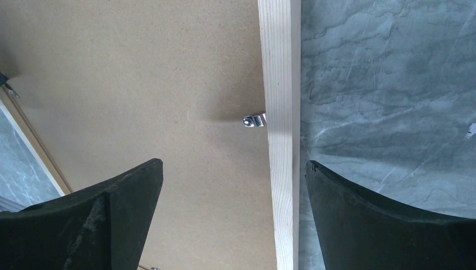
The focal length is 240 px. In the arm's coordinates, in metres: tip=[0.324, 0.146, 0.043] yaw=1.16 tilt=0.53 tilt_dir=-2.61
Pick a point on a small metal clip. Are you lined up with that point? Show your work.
Small metal clip: at (252, 120)
Going straight down, the gripper lands at: (251, 140)
Gap right in the image ≈ 0.001 m
Gap up in the image ≈ 0.018 m
Image right, in the arm's axes = (cos(yaw), sin(yaw)) = (cos(1.16), sin(1.16)) = (0.399, 0.917)
Image up, in the arm's axes = (-sin(yaw), cos(yaw)) = (-0.917, 0.399)
Move = gap right × image right + gap up × image up = 0.001 × (0.399, 0.917) + 0.018 × (-0.917, 0.399) = (-0.016, 0.008) m
Target = tip + move = (0.324, 0.146) + (-0.016, 0.008) = (0.308, 0.154) m
Distance to move = √((-0.016)² + 0.008²) = 0.018 m
Lined up (within 0.02 m)? 0.018 < 0.02, so yes
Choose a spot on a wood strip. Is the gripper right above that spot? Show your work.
Wood strip: at (280, 11)
Going straight down, the gripper lands at: (251, 140)
Gap right in the image ≈ 0.017 m
Gap up in the image ≈ 0.084 m
Image right, in the arm's axes = (cos(yaw), sin(yaw)) = (cos(1.16), sin(1.16)) = (0.399, 0.917)
Image up, in the arm's axes = (-sin(yaw), cos(yaw)) = (-0.917, 0.399)
Move = gap right × image right + gap up × image up = 0.017 × (0.399, 0.917) + 0.084 × (-0.917, 0.399) = (-0.070, 0.049) m
Target = tip + move = (0.324, 0.146) + (-0.070, 0.049) = (0.254, 0.195) m
Distance to move = √((-0.070)² + 0.049²) = 0.085 m
Lined up (within 0.02 m)? 0.085 ≥ 0.02, so no
